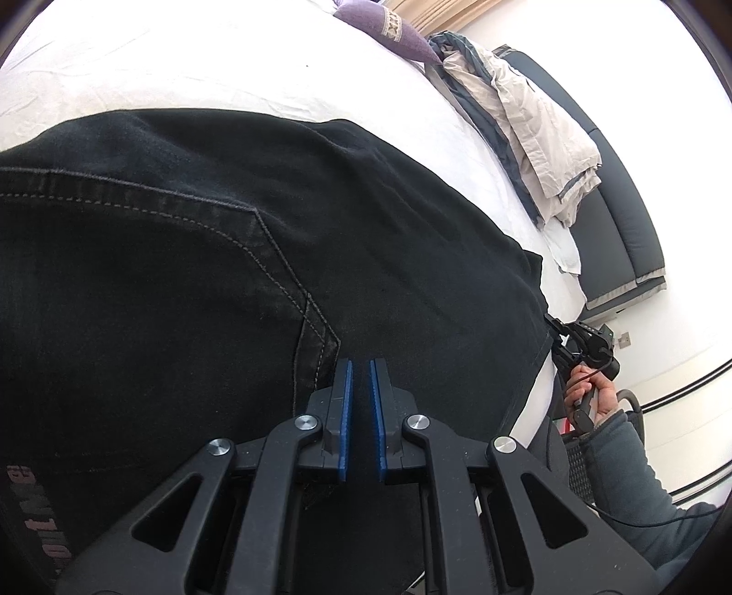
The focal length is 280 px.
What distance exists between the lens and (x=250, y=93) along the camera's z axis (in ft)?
0.598

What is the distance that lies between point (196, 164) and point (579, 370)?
1.802 feet

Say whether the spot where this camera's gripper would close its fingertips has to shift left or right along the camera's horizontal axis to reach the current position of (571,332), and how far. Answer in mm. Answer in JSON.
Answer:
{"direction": "right", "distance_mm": 395}

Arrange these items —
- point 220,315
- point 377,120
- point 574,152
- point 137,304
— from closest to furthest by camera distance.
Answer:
point 137,304, point 220,315, point 377,120, point 574,152

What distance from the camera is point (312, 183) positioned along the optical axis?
0.142 metres

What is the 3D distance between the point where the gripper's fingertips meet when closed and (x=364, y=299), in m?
0.036

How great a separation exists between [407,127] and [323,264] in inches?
14.45

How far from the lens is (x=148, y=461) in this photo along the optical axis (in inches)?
2.26

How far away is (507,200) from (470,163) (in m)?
0.210

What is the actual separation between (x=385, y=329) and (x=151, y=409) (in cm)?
11.7

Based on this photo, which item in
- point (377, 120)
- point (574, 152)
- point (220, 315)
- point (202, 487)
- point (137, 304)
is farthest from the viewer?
point (574, 152)

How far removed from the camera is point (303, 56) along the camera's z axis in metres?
0.278

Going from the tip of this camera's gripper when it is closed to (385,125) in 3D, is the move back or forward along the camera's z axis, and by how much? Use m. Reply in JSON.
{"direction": "forward", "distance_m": 0.198}

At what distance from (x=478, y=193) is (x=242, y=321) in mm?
517

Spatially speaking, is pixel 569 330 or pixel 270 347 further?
pixel 569 330

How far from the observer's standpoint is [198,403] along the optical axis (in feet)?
0.249

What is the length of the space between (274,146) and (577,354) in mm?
548

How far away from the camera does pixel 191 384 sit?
0.249 ft

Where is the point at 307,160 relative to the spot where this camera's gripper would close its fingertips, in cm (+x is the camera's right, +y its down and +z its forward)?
(-2.6, -10.7, 1.1)

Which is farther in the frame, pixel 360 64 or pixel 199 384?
pixel 360 64

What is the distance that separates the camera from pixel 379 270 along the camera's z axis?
0.160m

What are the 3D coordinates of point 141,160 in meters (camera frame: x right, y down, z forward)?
(-0.076, -0.048, 0.071)

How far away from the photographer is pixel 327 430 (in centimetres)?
7.1

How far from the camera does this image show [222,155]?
0.351ft

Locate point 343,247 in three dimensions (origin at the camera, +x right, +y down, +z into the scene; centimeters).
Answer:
(-0.7, -2.4, 14.5)

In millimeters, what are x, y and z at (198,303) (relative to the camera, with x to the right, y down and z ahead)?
(-52, 3, 85)

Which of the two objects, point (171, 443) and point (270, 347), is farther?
point (270, 347)
